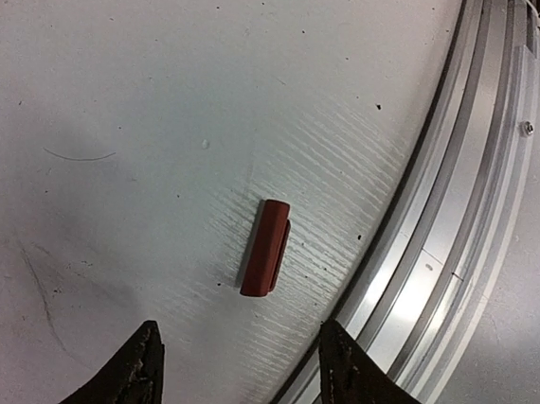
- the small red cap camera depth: 5.3 inches
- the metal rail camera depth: 5.9 inches
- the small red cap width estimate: 0.6 inches
